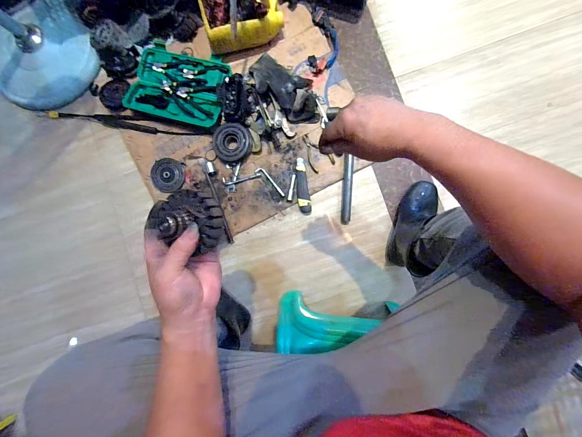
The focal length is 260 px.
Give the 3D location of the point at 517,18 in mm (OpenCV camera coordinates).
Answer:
(709, -627, 800)

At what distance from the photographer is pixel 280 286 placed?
773 millimetres

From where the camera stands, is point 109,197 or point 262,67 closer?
point 262,67

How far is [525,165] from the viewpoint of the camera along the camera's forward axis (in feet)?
0.79

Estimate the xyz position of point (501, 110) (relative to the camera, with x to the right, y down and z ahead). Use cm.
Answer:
(65.7, -33.8, 79.9)

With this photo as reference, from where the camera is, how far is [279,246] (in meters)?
0.78

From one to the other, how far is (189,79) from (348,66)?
0.50 meters

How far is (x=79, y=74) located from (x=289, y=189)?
80.9 centimetres

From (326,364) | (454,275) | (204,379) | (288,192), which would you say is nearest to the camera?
(204,379)

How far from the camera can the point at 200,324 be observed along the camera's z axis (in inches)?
11.47

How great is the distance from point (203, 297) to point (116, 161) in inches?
32.40

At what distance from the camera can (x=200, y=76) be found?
801 mm

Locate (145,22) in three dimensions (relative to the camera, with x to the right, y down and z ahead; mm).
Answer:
(-461, -621, 811)

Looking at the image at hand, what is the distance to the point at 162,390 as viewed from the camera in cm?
28.7

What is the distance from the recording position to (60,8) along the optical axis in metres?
0.87

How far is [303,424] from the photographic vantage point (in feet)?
1.16

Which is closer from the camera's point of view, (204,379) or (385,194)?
(204,379)

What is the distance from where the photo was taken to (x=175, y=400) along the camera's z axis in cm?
28.6

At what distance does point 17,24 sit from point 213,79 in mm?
678

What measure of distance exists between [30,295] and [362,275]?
3.837ft

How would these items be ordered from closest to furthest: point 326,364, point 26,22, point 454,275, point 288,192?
1. point 454,275
2. point 326,364
3. point 288,192
4. point 26,22

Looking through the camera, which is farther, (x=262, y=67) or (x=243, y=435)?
(x=262, y=67)

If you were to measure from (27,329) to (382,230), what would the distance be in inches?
49.40
